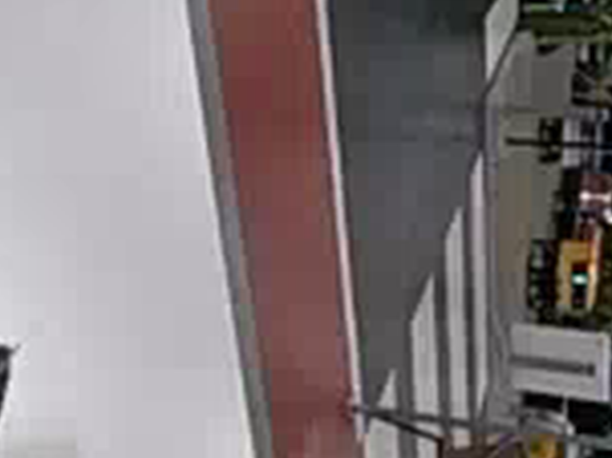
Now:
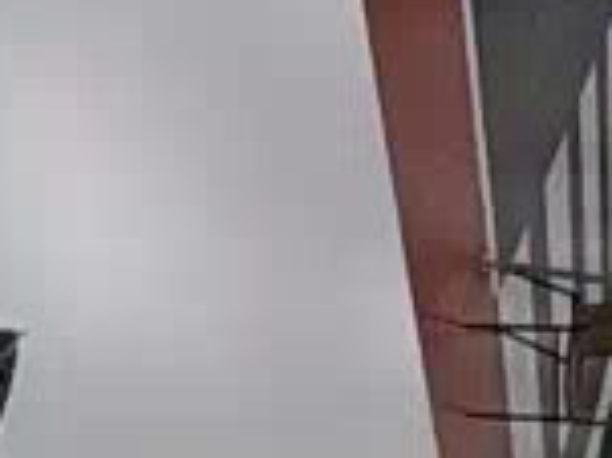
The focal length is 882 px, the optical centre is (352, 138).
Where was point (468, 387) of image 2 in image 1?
out of view
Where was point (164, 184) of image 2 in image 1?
out of view
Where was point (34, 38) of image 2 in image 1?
out of view
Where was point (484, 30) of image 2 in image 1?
[351, 172]
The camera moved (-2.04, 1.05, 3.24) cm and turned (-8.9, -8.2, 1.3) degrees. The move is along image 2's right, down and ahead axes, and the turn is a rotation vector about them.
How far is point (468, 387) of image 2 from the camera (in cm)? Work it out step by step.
In image 1: out of view, so can't triangulate
Depth by eye ≈ 385.1 cm
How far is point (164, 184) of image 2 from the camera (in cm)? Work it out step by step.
In image 1: out of view, so can't triangulate
Depth by eye ≈ 48.6 cm
